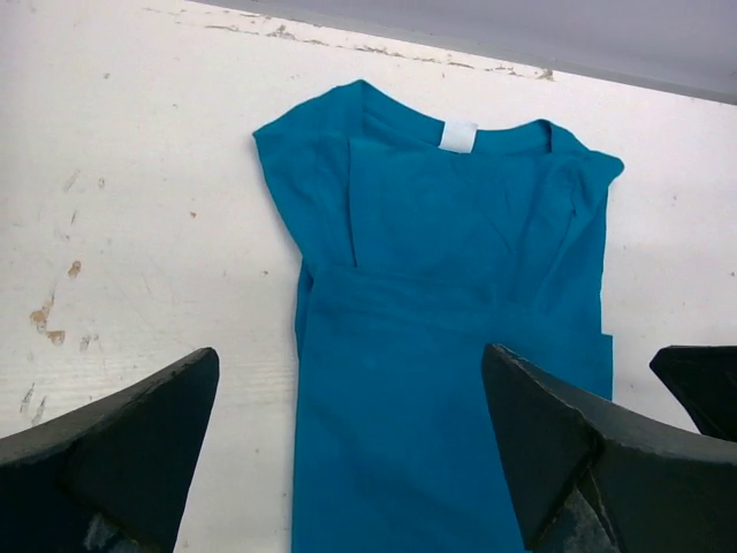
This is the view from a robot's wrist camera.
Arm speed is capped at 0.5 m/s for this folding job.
What's the z-distance of the white label at (460, 137) from the camera?
Answer: 34.6 centimeters.
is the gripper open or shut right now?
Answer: It's open, with a wide gap between the fingers.
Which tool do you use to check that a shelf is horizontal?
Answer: A spirit level
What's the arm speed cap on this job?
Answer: 0.5 m/s
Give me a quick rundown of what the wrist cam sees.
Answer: A blue-teal garment, partly folded, lies on a worn white surface with chipped and scuffed spots. Dark gripper fingers come in from the lower left and lower right, and another dark piece shows at the right edge. A grey strip runs along the top right.
how far between the teal shirt at (438, 289) and the white label at (460, 137)
Answer: 12.8 centimeters.
closer to camera: the teal shirt at (438, 289) or the point at (694, 468)?
Answer: The point at (694, 468).
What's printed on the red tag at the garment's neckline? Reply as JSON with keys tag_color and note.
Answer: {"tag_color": "white", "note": "the tag is white, not red, and no print is readable on it"}
